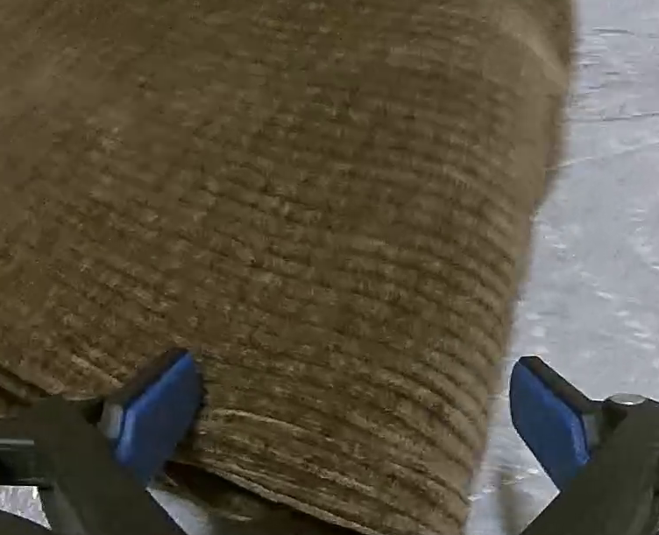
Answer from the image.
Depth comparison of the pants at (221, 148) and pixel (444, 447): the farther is the pants at (221, 148).
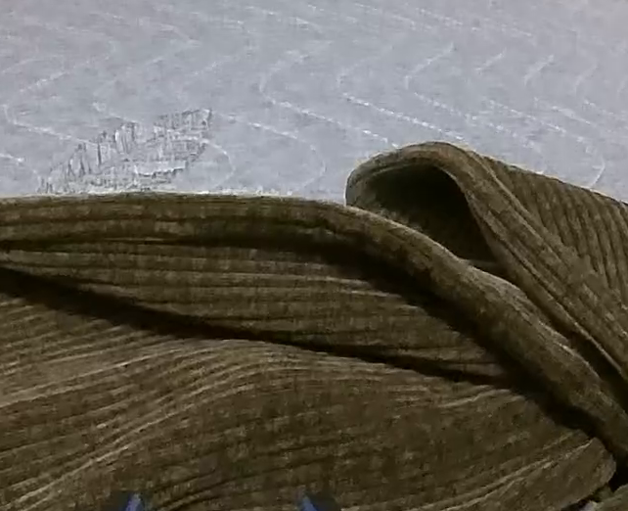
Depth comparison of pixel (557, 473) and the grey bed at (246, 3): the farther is the grey bed at (246, 3).
